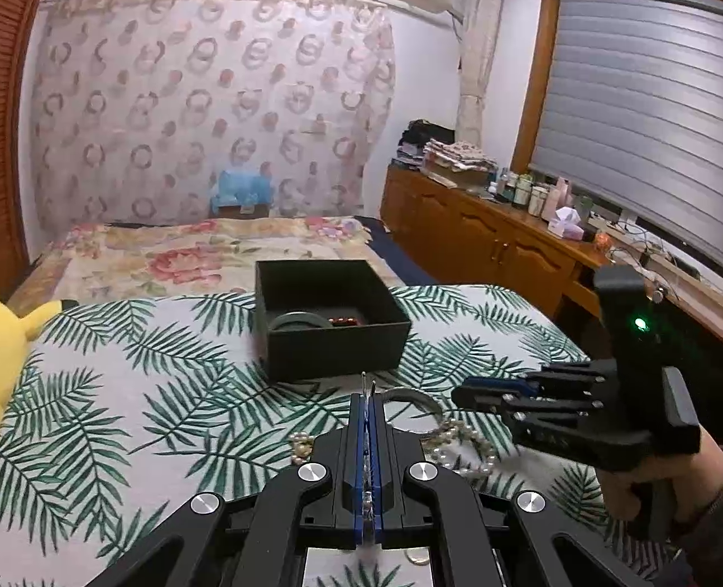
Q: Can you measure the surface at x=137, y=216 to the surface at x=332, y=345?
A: 204.8 centimeters
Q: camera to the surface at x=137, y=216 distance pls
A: 173.9 centimeters
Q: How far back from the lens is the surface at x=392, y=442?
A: 9.3 centimeters
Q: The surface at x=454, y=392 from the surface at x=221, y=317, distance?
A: 25.1 centimeters
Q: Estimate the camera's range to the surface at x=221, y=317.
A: 35.1 centimeters
